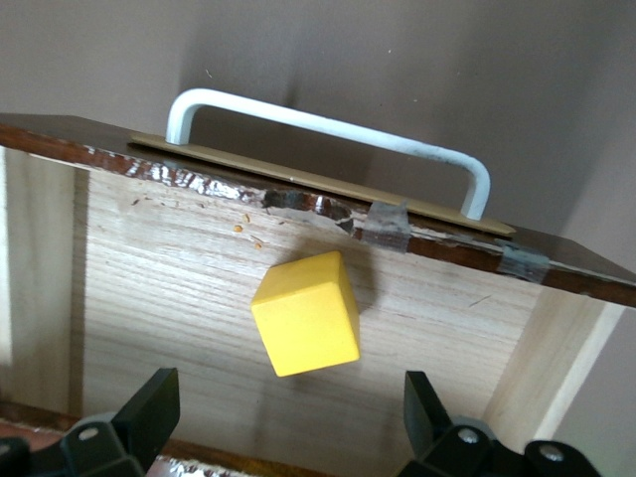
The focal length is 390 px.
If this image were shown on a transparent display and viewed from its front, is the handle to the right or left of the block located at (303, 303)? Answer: left
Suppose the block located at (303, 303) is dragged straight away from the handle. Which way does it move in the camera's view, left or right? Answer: right
